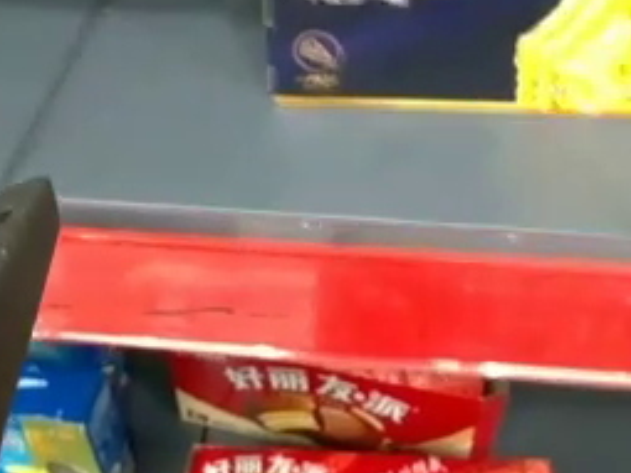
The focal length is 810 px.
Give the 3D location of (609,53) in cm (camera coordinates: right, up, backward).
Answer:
(9.8, 6.1, -26.8)

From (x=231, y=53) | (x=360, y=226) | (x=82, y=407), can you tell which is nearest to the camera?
(x=360, y=226)

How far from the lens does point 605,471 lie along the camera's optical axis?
0.614 metres

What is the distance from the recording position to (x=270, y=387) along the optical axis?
587 mm

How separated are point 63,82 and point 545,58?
175 mm

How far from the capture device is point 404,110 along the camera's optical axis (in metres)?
0.289

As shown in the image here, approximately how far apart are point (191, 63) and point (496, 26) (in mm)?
117

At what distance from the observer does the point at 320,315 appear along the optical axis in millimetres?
255

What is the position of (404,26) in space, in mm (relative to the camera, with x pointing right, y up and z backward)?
(29, 69, -264)

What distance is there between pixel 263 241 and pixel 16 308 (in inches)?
5.78

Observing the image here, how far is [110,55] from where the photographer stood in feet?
1.039

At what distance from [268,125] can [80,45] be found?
9.4 centimetres

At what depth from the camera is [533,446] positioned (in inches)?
24.66

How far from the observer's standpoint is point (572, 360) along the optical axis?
0.258 metres

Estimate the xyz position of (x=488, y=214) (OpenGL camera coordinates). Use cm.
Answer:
(5.4, 0.7, -25.3)

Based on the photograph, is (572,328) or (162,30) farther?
(162,30)

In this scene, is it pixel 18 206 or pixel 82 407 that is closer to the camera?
pixel 18 206

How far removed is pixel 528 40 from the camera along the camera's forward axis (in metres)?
0.265

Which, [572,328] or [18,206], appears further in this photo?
[572,328]

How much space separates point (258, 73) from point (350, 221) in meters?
0.086

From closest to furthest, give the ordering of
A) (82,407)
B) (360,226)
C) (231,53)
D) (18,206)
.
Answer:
1. (18,206)
2. (360,226)
3. (231,53)
4. (82,407)

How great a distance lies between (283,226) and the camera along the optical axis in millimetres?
251

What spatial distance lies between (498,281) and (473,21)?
84 mm
